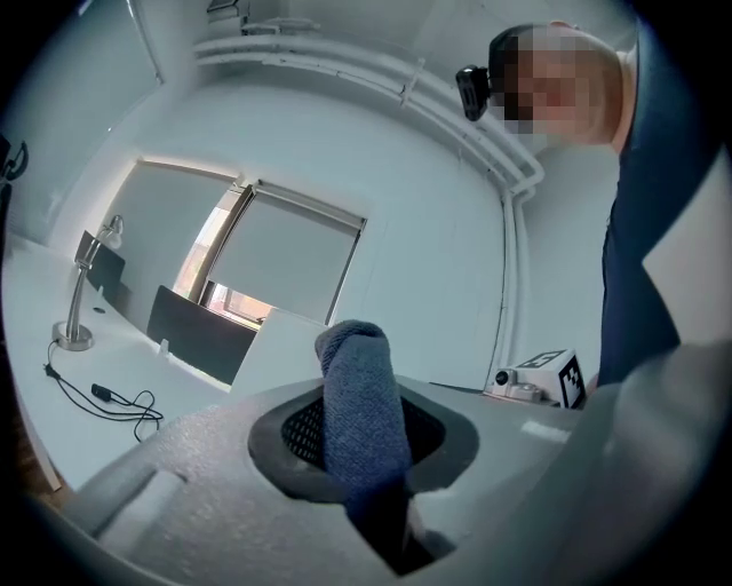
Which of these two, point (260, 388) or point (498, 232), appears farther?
point (498, 232)

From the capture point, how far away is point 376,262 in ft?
2.763

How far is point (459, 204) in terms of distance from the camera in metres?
1.074

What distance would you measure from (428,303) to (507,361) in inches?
27.46

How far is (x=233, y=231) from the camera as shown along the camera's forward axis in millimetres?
836

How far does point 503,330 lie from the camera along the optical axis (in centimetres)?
98.1

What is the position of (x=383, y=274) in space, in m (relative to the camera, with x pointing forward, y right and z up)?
(0.845, 0.094, 0.083)

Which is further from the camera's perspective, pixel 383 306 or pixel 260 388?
pixel 383 306

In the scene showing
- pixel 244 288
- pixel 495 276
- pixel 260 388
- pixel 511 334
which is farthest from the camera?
pixel 495 276

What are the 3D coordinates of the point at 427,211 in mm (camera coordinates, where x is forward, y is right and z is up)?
(978, 386, 494)

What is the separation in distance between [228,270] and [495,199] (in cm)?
211.1

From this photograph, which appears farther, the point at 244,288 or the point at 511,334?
the point at 511,334

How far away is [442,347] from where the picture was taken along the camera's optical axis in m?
0.883

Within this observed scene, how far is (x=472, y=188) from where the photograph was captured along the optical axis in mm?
1159

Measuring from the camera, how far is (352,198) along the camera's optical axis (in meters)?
0.880

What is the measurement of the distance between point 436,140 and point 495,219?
2.805 ft

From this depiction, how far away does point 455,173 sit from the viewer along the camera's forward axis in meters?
1.130

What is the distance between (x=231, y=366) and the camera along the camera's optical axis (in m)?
0.524

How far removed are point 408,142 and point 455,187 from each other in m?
0.494

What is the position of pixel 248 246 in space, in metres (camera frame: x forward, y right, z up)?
(0.846, -0.648, 0.248)

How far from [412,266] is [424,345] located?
42.3 centimetres

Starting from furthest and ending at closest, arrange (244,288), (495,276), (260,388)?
1. (495,276)
2. (244,288)
3. (260,388)

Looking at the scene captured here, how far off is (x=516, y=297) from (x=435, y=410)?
1.470 metres
